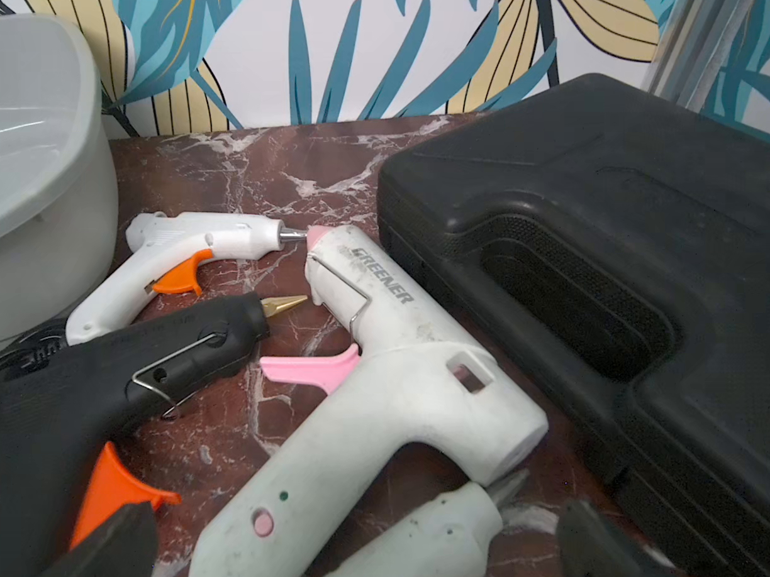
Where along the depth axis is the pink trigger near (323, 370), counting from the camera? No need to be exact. Roughly 201 mm.
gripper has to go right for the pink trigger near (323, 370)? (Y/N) N.
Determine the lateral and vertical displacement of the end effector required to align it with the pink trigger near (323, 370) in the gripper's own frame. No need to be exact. Left 15 mm / down 37 mm.
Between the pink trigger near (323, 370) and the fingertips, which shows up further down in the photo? The fingertips.
